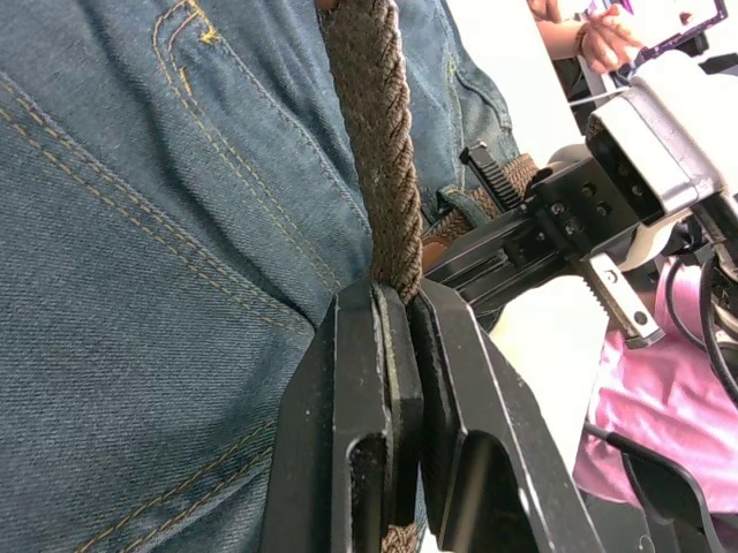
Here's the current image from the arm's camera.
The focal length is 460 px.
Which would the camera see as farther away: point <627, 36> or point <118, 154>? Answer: point <627, 36>
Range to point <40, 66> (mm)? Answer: 138
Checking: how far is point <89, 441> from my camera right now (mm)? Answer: 120
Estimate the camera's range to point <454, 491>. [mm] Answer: 60
